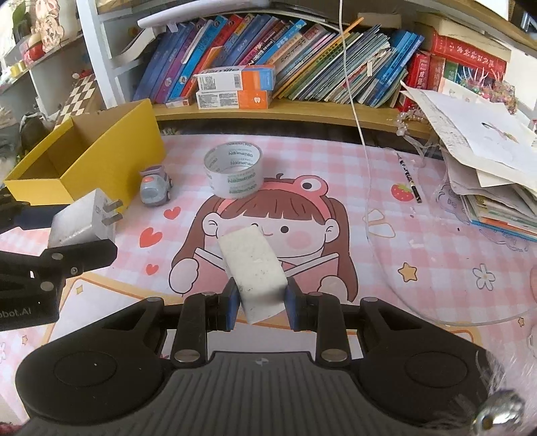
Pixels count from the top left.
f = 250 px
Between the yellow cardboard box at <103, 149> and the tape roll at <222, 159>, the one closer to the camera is the yellow cardboard box.
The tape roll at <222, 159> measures 75 mm across.
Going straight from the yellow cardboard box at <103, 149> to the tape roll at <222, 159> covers 180 mm.
